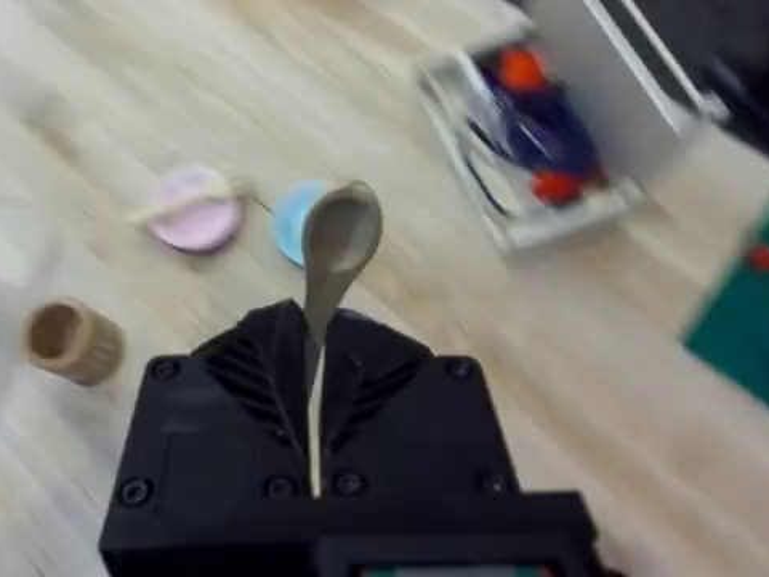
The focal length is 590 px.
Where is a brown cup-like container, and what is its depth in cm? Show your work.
Pixel: (74, 338)
Opposite edges: (28, 319), (119, 364)
Span in the image = √((119 − 28)² + (364 − 319)²) = 102 px
Physical span ≈ 8.0 cm
Depth = focal length × physical span / span in the image = 590 × 8.0 / 102 = 46.3 cm
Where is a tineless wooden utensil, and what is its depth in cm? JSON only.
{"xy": [342, 241], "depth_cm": 18.8}
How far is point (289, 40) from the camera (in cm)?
58.7
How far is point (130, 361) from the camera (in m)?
0.498
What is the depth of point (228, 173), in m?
0.547
